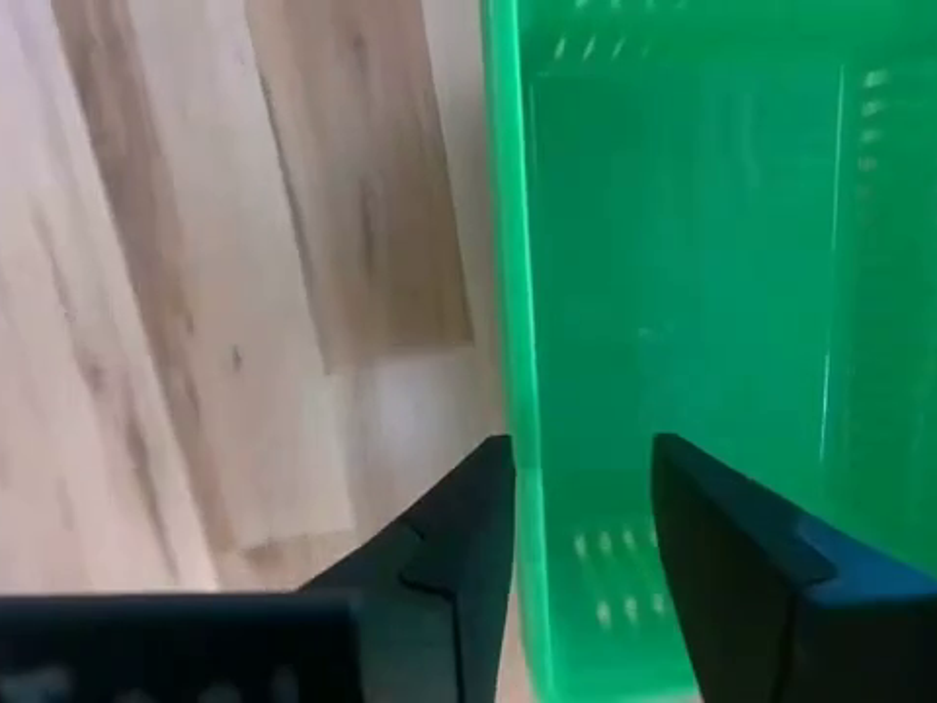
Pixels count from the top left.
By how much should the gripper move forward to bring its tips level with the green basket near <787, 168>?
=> 8.9 cm more.
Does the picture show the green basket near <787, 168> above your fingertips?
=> Yes.
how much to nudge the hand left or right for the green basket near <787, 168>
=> Maybe 6.2 cm to the right.
